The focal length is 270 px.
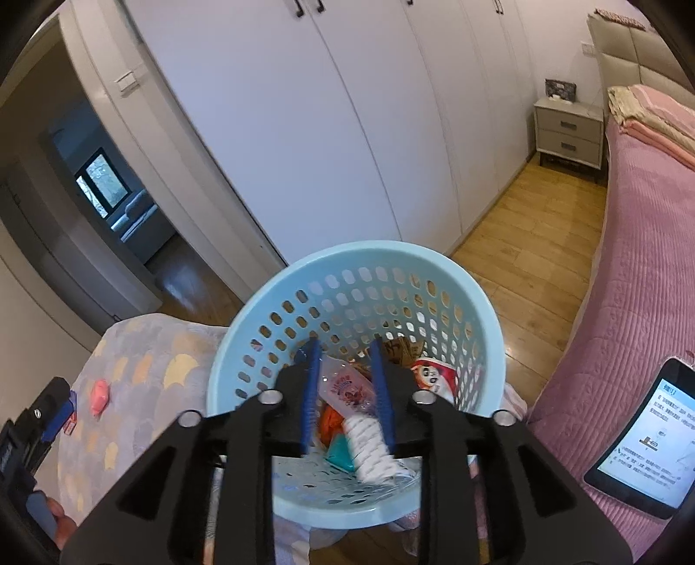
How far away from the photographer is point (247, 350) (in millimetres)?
278

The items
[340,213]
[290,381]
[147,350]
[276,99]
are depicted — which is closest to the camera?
[290,381]

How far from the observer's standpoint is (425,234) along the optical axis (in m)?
0.960

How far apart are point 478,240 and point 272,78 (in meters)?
1.104

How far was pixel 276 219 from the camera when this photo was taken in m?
0.555

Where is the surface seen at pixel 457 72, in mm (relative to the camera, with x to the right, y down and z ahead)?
(408, -779, 707)

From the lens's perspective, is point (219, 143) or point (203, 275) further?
point (203, 275)

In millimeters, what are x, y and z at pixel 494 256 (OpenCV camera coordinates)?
(658, -116, 1073)

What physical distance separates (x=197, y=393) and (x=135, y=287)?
7.728 feet

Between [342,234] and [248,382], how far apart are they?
50.2cm

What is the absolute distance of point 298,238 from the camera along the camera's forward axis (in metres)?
0.614

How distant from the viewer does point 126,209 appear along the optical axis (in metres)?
3.190

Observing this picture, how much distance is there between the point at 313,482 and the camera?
0.676ft

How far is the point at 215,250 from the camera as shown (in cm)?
105.2

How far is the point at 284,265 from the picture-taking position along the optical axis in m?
0.655

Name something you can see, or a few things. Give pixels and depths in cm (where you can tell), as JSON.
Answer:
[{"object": "pink bed", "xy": [630, 283]}, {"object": "grey nightstand", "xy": [569, 131]}, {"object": "light blue perforated basket", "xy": [269, 304], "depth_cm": 29.8}, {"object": "lit phone", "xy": [647, 439]}, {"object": "white tube-like pack", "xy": [370, 449], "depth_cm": 22.9}]

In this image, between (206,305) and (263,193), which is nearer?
(263,193)

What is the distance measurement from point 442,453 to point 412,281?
0.228m
